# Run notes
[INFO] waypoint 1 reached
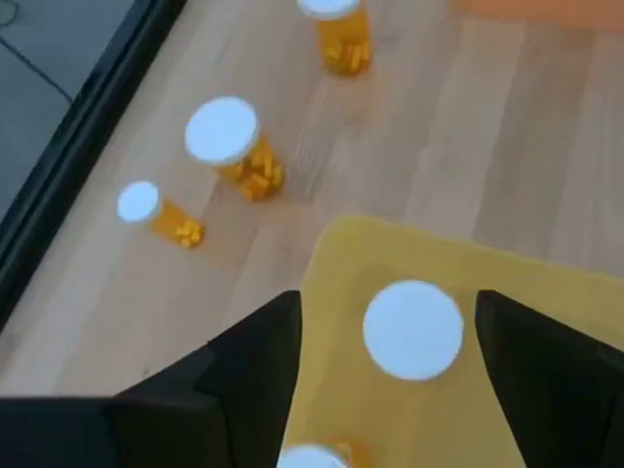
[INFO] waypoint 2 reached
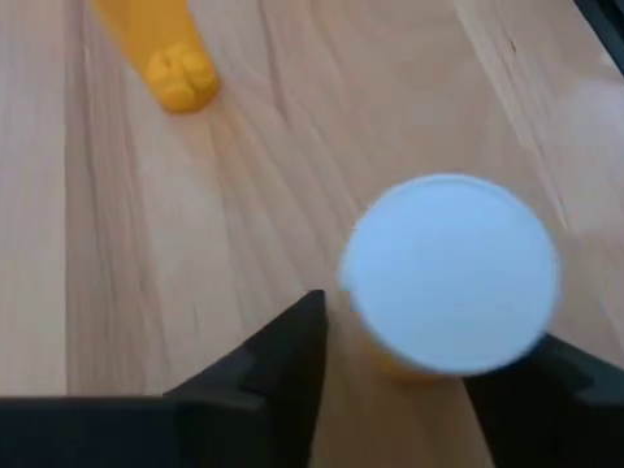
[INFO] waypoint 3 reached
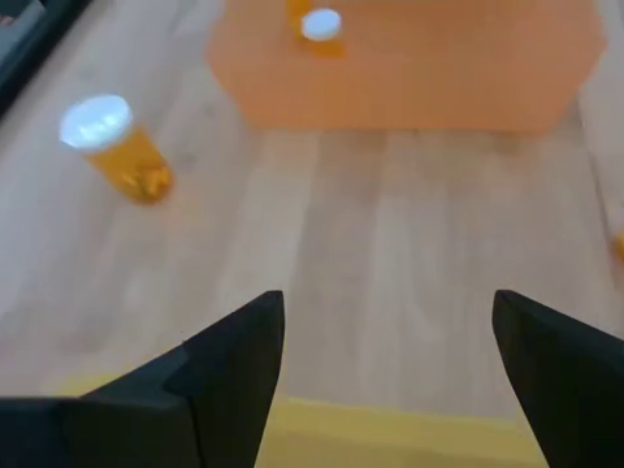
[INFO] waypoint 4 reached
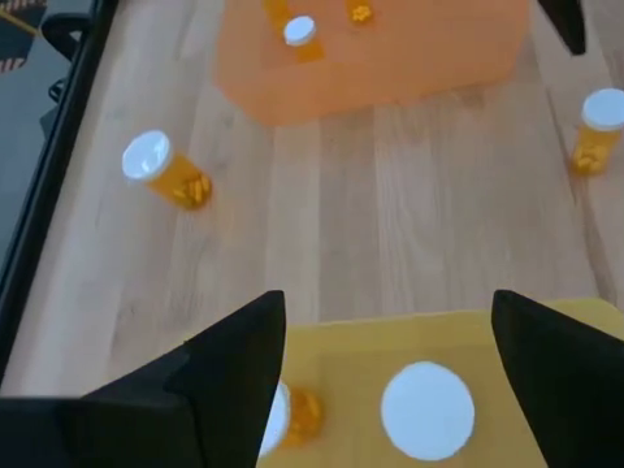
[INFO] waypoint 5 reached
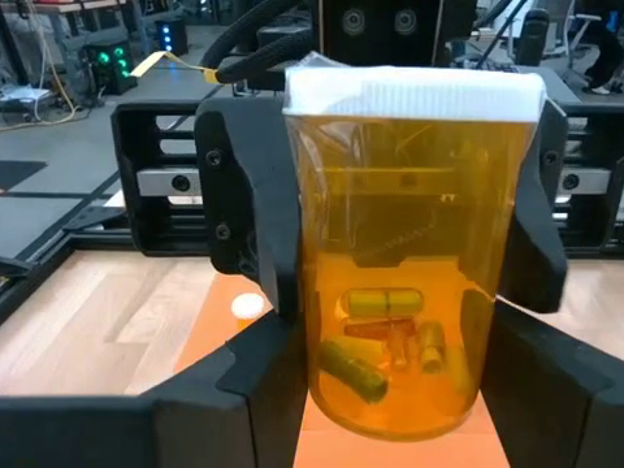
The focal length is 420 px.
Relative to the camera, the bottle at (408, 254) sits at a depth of 7.7 cm.
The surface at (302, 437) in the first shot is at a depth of 24.5 cm.
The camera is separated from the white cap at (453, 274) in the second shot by 5.0 cm.
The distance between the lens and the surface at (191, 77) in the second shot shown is 13.3 cm.
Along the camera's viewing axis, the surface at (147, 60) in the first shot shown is 37.8 cm out.
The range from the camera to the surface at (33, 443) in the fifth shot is 3.9 cm.
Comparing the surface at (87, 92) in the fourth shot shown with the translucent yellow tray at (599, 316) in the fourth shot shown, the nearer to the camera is the translucent yellow tray at (599, 316) in the fourth shot shown.
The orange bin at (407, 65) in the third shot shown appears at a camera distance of 25.5 cm.
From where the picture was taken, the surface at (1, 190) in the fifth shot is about 256.7 cm away.
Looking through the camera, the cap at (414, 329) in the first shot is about 18.4 cm away.
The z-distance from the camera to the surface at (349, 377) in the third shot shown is 22.5 cm.
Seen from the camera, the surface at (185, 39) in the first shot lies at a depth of 38.2 cm.
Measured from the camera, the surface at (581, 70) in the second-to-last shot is 30.7 cm away.
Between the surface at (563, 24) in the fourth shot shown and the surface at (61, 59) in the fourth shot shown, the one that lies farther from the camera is the surface at (61, 59) in the fourth shot shown.
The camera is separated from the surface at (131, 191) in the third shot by 31.0 cm.
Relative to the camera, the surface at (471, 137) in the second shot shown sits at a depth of 12.7 cm.
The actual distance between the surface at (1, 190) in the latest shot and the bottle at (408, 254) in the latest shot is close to 306.8 cm.
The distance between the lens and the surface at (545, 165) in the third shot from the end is 26.8 cm.
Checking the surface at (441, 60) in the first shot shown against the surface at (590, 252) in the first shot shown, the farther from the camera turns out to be the surface at (441, 60) in the first shot shown.
